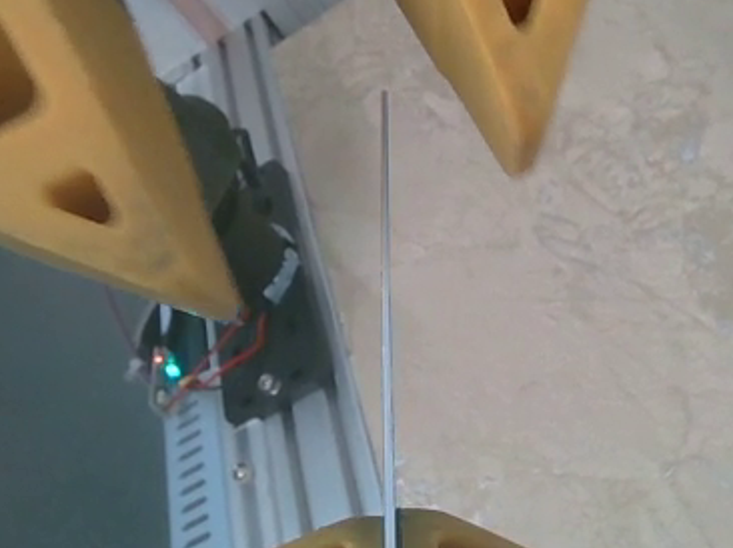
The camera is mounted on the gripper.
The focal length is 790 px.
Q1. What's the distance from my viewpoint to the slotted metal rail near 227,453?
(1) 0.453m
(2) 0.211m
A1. 1

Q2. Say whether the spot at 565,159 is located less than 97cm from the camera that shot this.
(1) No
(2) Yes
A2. 2

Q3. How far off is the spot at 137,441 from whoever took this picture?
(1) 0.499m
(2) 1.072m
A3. 1

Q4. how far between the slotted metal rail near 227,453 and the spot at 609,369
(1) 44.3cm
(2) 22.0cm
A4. 2

